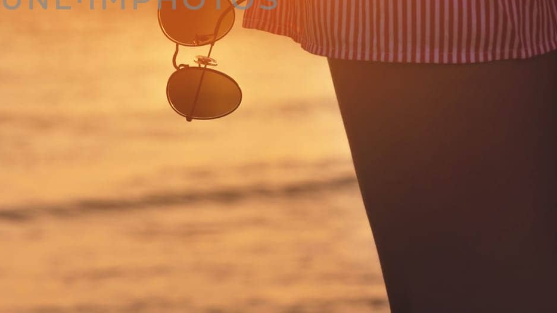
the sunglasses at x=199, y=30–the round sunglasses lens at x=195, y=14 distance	0.01 m.
